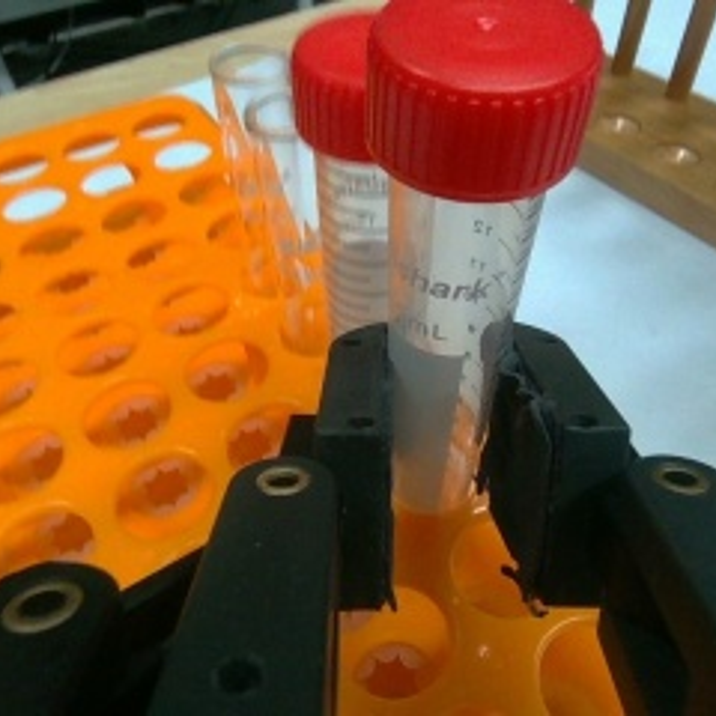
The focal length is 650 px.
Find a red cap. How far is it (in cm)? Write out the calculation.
Pixel: (484, 67)
Endpoints: (371, 101), (592, 101)
Size in the image = 592 - 371 = 221 px
True size: about 1.7 cm
Distance from the camera = focal length * true size / size in the image = 650 * 1.7 / 221 = 5.0 cm
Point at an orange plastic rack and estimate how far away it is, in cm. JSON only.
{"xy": [49, 377], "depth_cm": 14.1}
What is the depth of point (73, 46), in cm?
181.5
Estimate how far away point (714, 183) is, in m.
0.241
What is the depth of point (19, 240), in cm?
17.4
